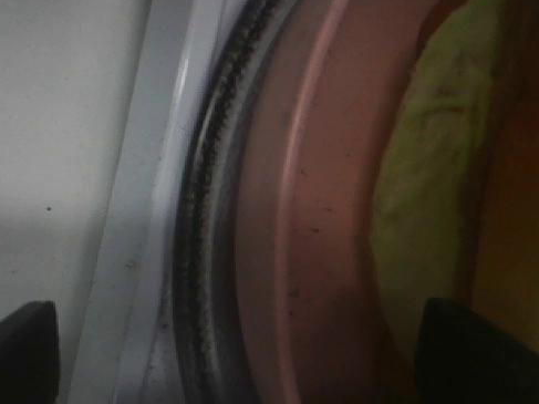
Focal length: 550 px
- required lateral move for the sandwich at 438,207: Right.
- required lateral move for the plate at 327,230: Right.
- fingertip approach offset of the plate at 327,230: 4.0 centimeters.
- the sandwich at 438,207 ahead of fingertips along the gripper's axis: 4.1 centimeters.
